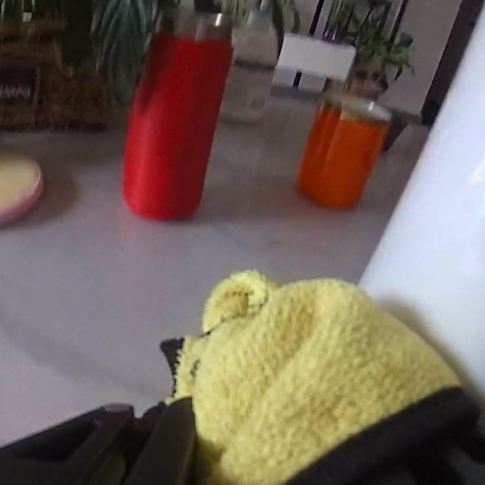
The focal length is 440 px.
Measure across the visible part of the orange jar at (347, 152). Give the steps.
True span ≈ 7.2 cm
Edges: (307, 139), (375, 162)
Span in the image = √((375 − 307)² + (162 − 139)²) = 72 px
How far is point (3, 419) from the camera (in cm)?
17.9
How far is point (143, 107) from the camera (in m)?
0.292
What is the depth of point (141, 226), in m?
0.331
